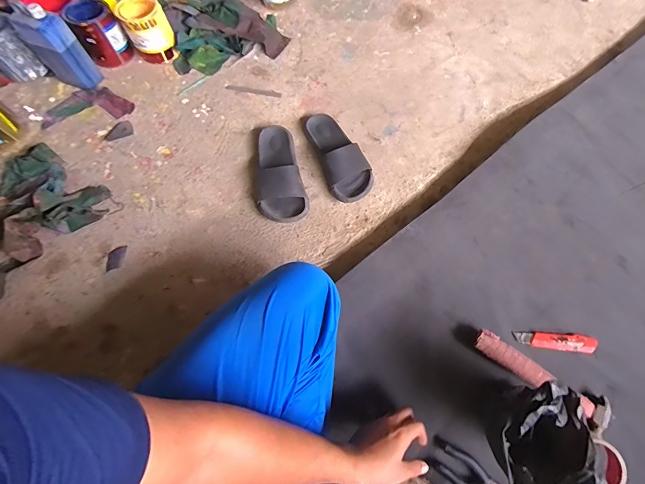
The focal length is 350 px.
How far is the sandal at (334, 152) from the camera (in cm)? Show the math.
Edges: (320, 113), (358, 200)
Real span across the line of sight ≈ 24.5 cm
Span in the image = √((358 − 320)² + (200 − 113)²) = 95 px
Distance = focal length × real span / span in the image = 350 × 24.5 / 95 = 90.3 cm
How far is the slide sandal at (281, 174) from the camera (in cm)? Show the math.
Edges: (263, 127), (287, 222)
Real span across the line of sight ≈ 24.3 cm
Span in the image = √((287 − 263)² + (222 − 127)²) = 98 px
Distance = focal length × real span / span in the image = 350 × 24.3 / 98 = 86.8 cm
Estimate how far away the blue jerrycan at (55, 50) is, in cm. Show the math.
Edges: (14, 2), (97, 87)
Real span across the line of sight ≈ 30.3 cm
Span in the image = √((97 − 14)² + (87 − 2)²) = 119 px
Distance = focal length × real span / span in the image = 350 × 30.3 / 119 = 89.1 cm
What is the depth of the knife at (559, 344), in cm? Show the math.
Edges: (513, 336), (598, 345)
Real span across the line of sight ≈ 17.2 cm
Span in the image = √((598 − 513)² + (345 − 336)²) = 85 px
Distance = focal length × real span / span in the image = 350 × 17.2 / 85 = 70.8 cm
